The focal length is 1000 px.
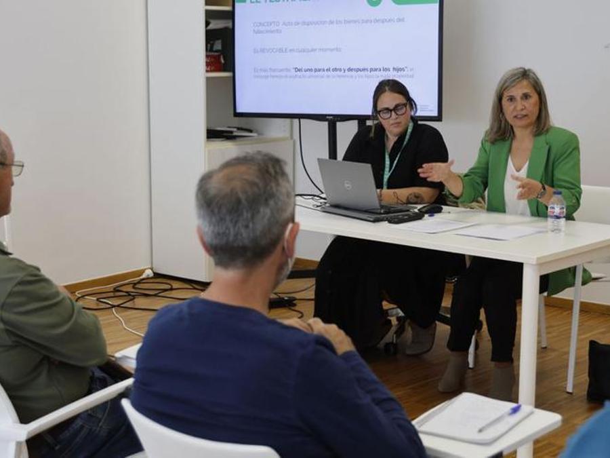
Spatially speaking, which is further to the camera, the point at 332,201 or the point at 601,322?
the point at 601,322

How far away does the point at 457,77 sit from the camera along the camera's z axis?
5.62 metres

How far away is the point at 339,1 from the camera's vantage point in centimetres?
541

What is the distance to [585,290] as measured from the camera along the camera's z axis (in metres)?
5.41

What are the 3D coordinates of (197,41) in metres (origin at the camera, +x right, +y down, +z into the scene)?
(-0.61, -1.07, 5.71)

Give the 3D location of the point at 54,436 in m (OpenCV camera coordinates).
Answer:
(-0.60, 0.50, 2.39)

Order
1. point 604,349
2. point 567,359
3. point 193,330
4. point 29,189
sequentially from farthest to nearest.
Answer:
point 29,189 → point 567,359 → point 604,349 → point 193,330

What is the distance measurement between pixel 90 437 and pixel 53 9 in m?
3.62

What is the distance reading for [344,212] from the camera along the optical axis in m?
3.99

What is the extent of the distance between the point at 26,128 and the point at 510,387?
303 centimetres

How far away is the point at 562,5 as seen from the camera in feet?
17.1

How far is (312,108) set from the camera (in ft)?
18.4

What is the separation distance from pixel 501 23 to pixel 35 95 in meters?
2.55

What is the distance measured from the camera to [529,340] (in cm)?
319

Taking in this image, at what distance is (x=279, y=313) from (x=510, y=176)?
1.77m

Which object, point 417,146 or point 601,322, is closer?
point 417,146

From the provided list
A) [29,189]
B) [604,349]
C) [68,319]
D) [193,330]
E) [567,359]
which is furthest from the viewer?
[29,189]

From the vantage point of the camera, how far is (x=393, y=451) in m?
1.73

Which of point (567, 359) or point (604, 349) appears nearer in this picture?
point (604, 349)

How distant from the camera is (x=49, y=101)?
217 inches

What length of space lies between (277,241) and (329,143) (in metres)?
3.94

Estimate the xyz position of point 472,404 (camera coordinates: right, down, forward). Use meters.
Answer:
(0.34, 0.36, 2.08)

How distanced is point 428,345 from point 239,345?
2.97m
